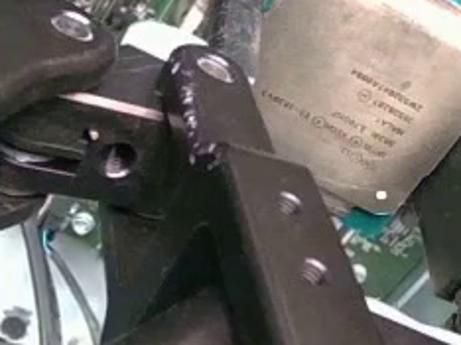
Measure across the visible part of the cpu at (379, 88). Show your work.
Physical span ≈ 4.3 cm
Edges: (264, 11), (455, 139)
Span in the image = √((455 - 264)² + (139 - 11)²) = 230 px
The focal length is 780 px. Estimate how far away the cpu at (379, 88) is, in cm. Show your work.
Depth = focal length · physical span / span in the image = 780 · 4.3 / 230 = 14.6 cm
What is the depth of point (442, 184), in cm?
14.5
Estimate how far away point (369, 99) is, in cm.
14.1
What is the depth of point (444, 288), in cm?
13.0
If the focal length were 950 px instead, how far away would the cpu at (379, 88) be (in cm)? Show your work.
Depth = focal length · physical span / span in the image = 950 · 4.3 / 230 = 17.8 cm
